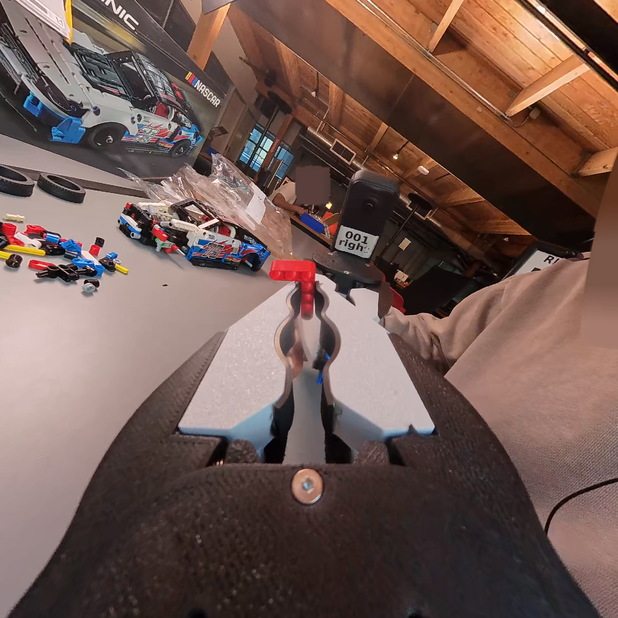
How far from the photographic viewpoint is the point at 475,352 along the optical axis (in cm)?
32.4

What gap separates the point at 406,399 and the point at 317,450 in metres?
0.174

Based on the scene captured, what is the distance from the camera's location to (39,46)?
34.5cm

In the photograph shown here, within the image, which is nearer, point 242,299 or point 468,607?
point 468,607

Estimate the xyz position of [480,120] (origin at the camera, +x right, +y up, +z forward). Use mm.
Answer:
(2159, 2377, 3265)

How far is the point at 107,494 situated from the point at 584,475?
27.7cm

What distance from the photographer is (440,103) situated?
3368 mm

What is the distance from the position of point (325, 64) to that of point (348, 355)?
479.9cm

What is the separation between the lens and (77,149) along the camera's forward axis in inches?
17.64

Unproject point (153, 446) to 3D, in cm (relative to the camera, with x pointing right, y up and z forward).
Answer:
(-3.6, -3.2, 6.0)

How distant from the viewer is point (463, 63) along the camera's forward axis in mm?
3076

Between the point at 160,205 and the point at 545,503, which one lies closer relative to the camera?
the point at 545,503

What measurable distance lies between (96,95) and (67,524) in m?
0.589

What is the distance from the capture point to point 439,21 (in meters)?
2.938

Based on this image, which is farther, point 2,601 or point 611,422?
point 611,422

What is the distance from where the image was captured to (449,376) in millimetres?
334

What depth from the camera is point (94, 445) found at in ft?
0.429
